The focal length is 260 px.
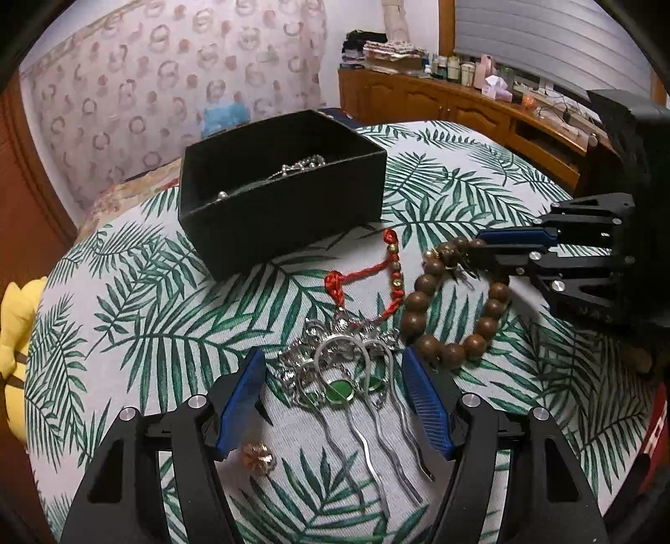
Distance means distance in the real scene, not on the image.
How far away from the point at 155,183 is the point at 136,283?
1.112m

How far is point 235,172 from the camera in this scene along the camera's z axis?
216 millimetres

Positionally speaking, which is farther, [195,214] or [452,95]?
[452,95]

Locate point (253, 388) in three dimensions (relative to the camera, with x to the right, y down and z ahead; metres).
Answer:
(-0.034, 0.043, 0.098)

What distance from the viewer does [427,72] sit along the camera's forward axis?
1.155 metres

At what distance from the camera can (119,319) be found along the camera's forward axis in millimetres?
143

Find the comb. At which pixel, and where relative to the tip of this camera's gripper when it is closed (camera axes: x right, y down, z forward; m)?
[339,373], offset (0.002, 0.009, -0.009)

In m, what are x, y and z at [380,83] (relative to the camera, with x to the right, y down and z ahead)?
(0.313, -1.369, 1.340)

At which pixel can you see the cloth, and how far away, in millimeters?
[167,335], 136 millimeters

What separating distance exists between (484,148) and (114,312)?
462mm

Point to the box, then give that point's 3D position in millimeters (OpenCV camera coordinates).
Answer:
[284,197], at (-28, -49, 135)

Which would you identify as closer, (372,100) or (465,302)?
(465,302)

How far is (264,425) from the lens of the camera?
10.7 centimetres

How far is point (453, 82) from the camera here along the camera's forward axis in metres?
1.114

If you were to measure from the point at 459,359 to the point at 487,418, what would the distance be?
0.172 feet

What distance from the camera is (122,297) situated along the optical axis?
15.5 cm

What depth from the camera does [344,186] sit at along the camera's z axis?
0.487 ft

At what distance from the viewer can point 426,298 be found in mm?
131

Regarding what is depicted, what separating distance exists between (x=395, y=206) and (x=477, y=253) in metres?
0.078

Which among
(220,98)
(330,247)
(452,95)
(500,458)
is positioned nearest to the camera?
(500,458)
